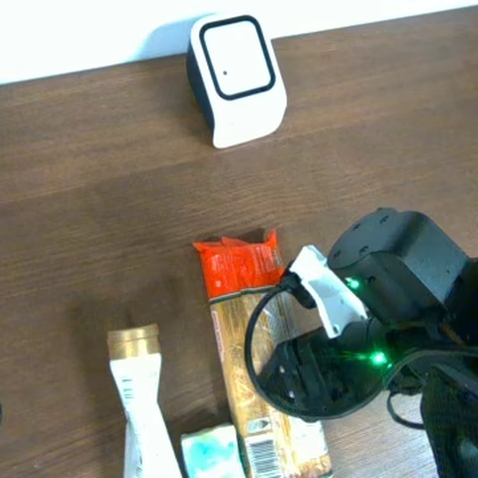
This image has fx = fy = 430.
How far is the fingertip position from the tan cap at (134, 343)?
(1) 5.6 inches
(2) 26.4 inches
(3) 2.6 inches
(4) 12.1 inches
4
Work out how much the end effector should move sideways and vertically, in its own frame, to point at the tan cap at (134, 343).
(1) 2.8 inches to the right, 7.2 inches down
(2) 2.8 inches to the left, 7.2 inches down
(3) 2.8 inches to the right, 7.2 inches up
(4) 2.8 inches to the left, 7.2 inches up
2
